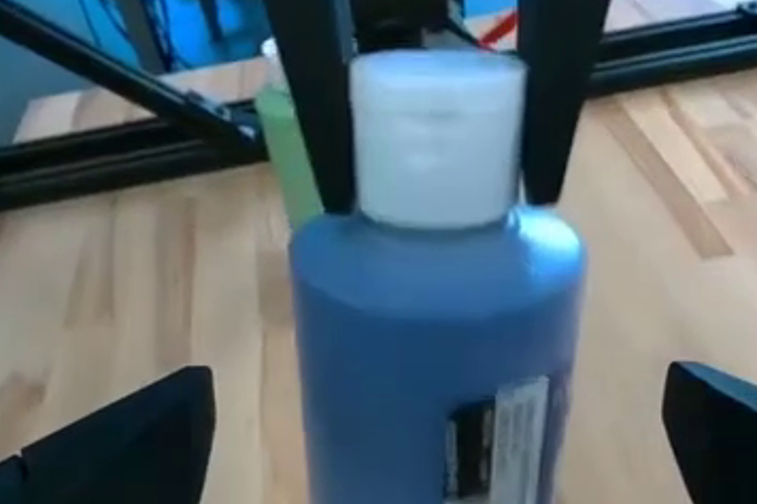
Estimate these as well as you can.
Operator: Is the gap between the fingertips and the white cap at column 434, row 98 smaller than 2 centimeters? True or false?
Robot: false
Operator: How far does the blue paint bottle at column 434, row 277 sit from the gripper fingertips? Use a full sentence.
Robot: The distance separating the blue paint bottle at column 434, row 277 from the fingertips is 2.3 centimeters.
